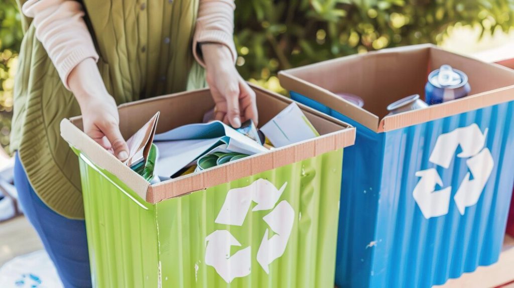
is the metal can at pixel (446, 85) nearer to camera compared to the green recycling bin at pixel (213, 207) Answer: nope
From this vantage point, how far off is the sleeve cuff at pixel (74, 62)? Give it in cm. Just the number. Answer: 139.7
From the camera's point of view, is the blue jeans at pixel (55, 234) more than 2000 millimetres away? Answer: nope
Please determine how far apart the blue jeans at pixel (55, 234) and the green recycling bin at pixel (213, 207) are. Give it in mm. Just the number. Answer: 436
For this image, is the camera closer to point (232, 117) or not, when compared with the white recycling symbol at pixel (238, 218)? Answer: nope
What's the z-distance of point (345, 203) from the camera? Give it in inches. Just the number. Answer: 60.7
